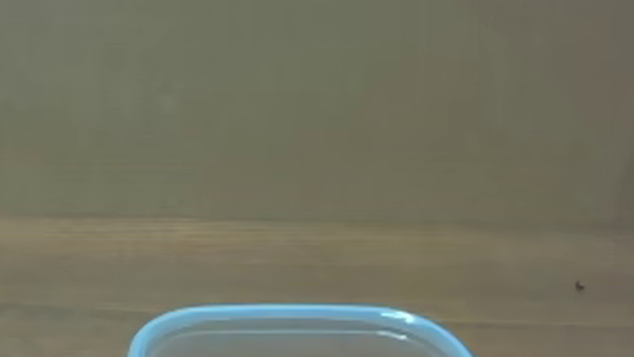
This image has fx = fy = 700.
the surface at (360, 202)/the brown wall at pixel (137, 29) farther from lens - The surface at (360, 202)
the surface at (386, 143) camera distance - 63 cm
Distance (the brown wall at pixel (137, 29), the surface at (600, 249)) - 43 cm
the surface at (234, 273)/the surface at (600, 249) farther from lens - The surface at (600, 249)
